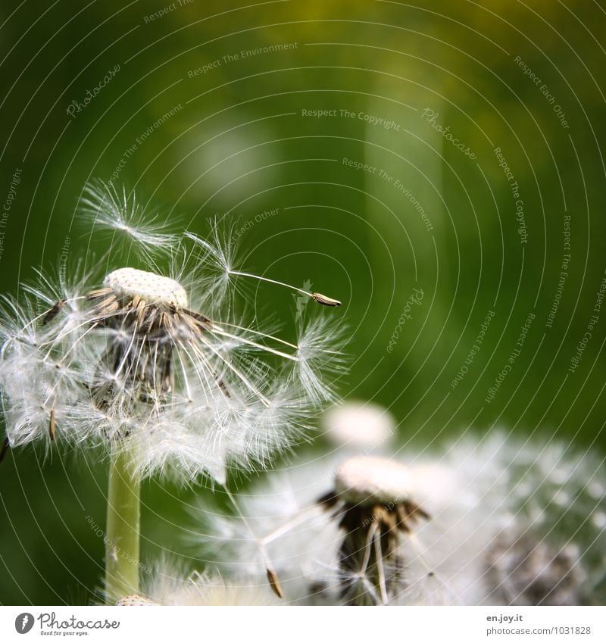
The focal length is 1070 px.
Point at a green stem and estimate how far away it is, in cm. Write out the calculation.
Pixel: (122, 529)
Endpoints: (120, 597), (123, 450)
Size in pixels = √((123 - 120)² + (597 - 450)²) = 147 px
Actual size ≈ 2.0 cm
Distance from the camera = focal length × actual size / size in pixels = 1070 × 2.0 / 147 = 14.6 cm
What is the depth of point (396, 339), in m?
0.205
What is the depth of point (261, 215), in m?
0.194
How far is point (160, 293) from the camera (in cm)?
14.7
